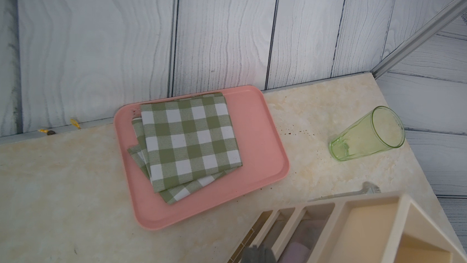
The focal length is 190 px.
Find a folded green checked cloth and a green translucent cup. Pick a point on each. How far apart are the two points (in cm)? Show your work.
Folded green checked cloth: at (190, 141), depth: about 34.8 cm
Green translucent cup: at (365, 136), depth: about 36.4 cm
Difference in the image plane: about 33.7 cm
Depth difference = 36.4 - 34.8 = 1.6 cm
Straight-line distance = sqrt(difference in the image plane^2 + depth difference^2) = sqrt(33.7^2 + 1.6^2) = 33.7 cm
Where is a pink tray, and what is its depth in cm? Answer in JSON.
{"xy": [268, 132], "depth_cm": 42.8}
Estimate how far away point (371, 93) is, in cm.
59.3
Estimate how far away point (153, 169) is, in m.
0.32
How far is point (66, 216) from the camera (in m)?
0.28
